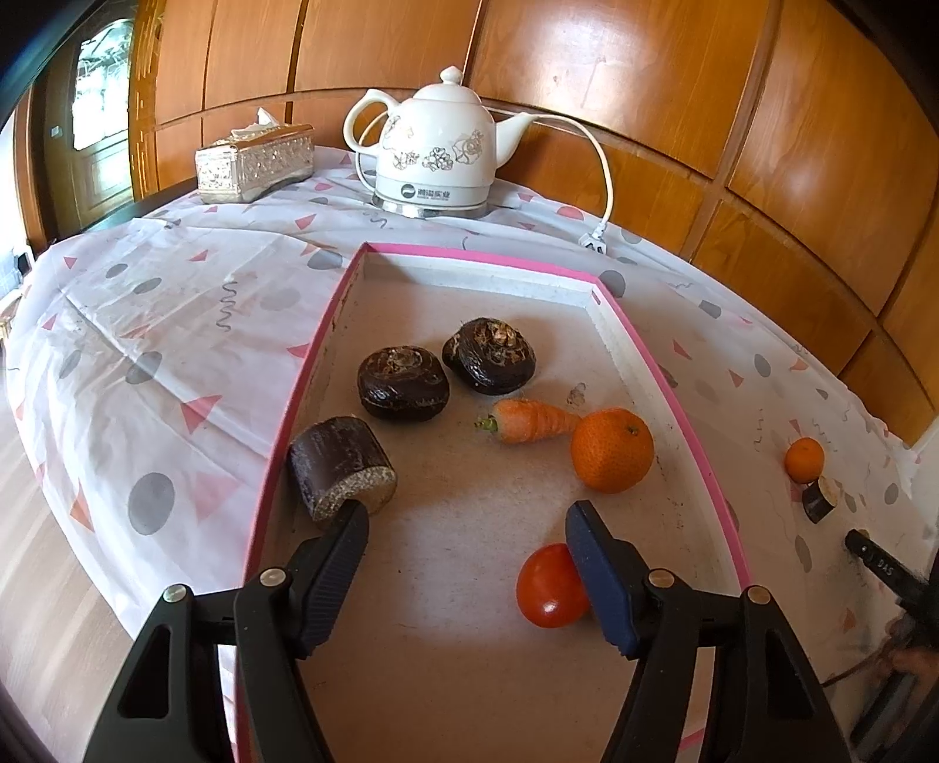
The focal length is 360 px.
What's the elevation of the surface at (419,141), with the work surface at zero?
Its height is 0.092m.

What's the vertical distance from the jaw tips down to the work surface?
The tips are 0.017m up.

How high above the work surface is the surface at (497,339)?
Its height is 0.029m.

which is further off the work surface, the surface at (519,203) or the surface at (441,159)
It's the surface at (441,159).

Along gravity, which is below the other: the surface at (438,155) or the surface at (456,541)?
It's the surface at (456,541).

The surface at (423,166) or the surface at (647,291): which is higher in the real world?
It's the surface at (423,166).

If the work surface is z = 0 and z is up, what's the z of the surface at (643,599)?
It's 0.064m up.

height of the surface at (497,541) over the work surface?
It's 0.000m up.

